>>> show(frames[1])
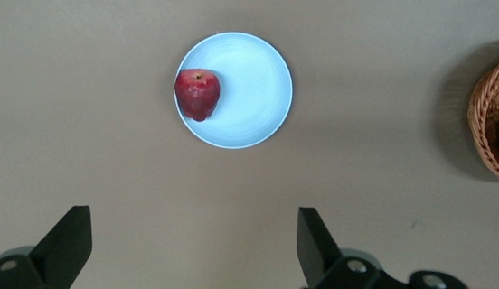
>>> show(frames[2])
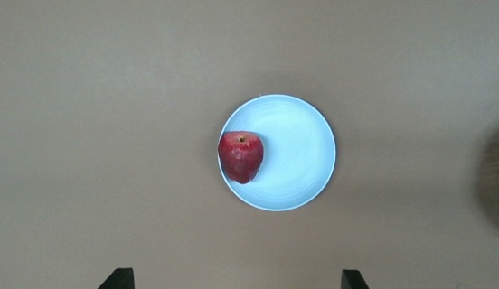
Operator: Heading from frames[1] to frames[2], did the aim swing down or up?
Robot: up
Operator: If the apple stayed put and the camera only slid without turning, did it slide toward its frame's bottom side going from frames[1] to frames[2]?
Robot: no
